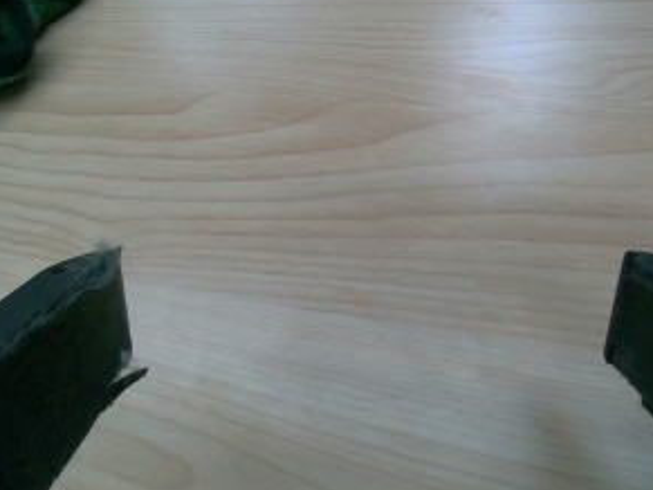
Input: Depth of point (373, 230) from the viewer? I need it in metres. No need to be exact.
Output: 0.15
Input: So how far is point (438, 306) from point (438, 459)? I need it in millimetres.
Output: 39
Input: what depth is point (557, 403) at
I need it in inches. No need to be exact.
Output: 5
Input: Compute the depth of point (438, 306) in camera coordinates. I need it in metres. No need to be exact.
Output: 0.13
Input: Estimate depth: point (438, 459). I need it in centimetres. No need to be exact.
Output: 11
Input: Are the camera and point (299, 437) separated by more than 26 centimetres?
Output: no
